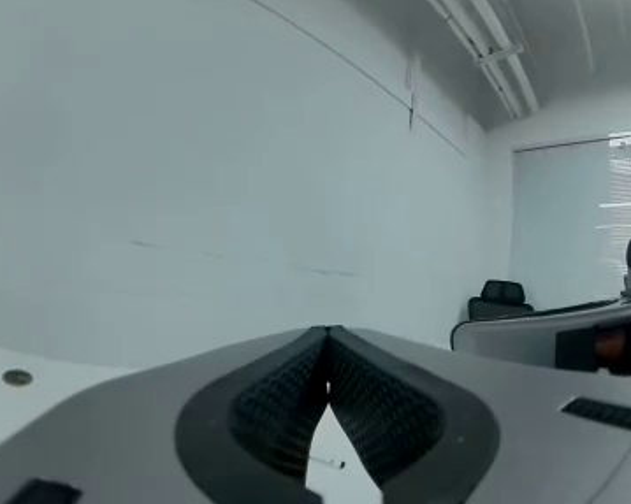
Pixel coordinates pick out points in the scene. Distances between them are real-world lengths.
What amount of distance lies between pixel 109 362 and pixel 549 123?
125.06 inches

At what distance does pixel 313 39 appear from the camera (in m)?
0.990

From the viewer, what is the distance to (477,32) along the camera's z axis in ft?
3.766

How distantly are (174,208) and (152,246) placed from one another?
14.4 cm

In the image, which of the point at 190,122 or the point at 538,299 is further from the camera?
the point at 538,299

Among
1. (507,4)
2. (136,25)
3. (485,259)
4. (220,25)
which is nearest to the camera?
(136,25)

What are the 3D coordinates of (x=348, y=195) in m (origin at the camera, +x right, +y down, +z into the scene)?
(0.157, -0.262, 1.220)

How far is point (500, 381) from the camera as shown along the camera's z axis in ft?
0.211

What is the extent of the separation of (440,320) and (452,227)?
0.681 meters

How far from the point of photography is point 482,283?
7.260 ft

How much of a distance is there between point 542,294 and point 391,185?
162.6cm

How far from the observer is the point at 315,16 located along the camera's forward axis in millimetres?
967

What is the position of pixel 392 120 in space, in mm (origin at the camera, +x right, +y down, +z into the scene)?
(446, -741, 1350)

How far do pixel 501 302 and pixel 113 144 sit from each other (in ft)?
8.103

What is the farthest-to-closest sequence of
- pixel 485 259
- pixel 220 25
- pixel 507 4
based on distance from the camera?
pixel 485 259, pixel 507 4, pixel 220 25

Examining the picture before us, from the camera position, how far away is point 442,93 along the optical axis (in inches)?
65.48

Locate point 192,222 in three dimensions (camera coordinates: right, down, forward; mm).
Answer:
(-412, -89, 846)

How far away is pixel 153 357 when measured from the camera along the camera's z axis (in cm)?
81.2

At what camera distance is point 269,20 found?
85.2cm

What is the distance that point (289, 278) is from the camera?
108.7 cm

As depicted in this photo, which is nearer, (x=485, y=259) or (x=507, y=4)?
(x=507, y=4)

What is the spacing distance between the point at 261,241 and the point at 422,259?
1.076 metres

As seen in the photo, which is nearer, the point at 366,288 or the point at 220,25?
the point at 220,25
